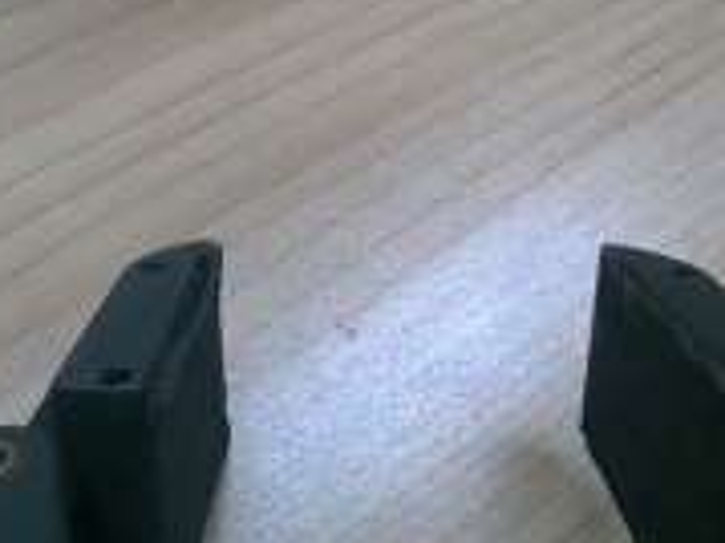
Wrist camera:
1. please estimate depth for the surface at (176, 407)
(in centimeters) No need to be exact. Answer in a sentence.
From the lens, the surface at (176, 407) is about 8 cm away.
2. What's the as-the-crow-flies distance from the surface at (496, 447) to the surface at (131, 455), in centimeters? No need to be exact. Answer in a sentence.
The segment joining the surface at (496, 447) and the surface at (131, 455) has a length of 6 cm.
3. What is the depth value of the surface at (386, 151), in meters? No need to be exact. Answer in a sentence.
From the lens, the surface at (386, 151) is about 0.14 m away.
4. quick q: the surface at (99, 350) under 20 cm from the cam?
yes
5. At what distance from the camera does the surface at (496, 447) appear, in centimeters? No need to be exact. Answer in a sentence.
In camera coordinates, the surface at (496, 447) has a depth of 11 cm.
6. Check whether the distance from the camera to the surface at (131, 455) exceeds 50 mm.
yes
